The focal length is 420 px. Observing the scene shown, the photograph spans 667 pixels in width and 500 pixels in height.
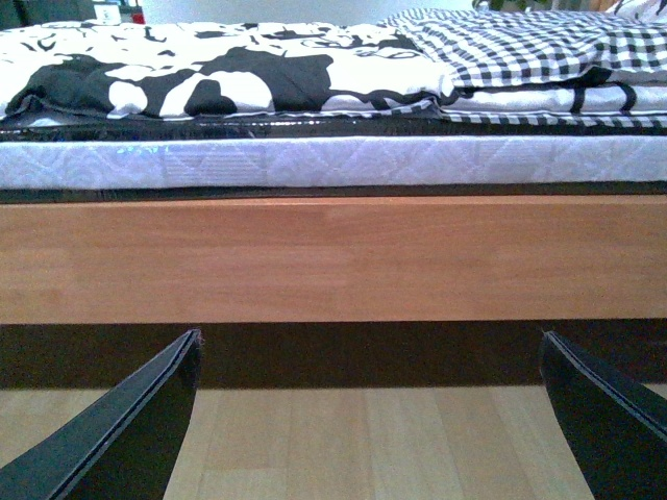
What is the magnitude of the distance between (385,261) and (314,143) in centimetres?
15.7

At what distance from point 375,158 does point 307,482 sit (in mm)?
486

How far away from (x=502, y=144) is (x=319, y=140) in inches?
7.92

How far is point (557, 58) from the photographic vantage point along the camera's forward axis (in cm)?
47.9

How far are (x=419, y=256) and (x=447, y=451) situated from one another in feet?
1.225

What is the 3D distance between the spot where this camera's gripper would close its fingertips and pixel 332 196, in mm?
374

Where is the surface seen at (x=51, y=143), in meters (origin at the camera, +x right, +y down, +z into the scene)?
(-0.300, -0.119, 0.437)

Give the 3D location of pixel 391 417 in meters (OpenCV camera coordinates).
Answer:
(0.101, 0.283, 0.719)

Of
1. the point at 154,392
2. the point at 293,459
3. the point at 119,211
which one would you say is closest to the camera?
the point at 154,392

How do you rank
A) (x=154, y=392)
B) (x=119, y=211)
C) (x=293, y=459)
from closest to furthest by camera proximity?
(x=154, y=392), (x=119, y=211), (x=293, y=459)

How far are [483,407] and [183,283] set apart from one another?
55.6 cm

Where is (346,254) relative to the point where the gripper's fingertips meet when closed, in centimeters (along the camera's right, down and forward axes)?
(0.7, -2.2, 37.7)

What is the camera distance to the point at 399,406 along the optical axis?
73.5 cm

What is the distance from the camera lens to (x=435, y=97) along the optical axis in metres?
0.462

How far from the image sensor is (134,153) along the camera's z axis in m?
0.442

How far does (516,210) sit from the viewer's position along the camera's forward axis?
454 mm

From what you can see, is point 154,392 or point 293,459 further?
point 293,459

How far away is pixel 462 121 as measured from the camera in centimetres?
45.6

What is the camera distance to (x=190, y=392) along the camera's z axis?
9.4 cm

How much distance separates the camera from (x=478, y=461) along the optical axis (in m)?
0.646

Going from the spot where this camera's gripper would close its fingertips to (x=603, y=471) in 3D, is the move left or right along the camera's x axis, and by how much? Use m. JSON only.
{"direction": "right", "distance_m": 0.045}

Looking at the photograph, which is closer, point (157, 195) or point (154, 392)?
point (154, 392)

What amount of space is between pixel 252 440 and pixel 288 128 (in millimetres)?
508

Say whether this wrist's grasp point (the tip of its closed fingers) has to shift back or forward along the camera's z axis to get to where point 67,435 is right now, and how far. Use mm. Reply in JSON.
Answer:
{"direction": "back", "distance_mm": 34}

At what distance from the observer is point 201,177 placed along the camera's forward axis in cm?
45.5

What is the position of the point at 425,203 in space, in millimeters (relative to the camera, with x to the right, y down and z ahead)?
(100, -55, 449)

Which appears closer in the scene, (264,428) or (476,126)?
(476,126)
